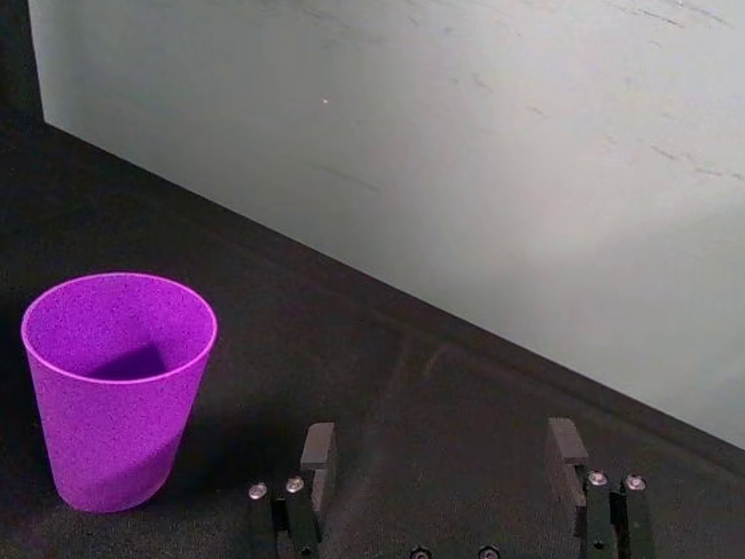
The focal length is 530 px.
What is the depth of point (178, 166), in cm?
83.8
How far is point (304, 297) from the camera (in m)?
0.385
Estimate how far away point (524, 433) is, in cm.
33.1
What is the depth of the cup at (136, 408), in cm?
22.7
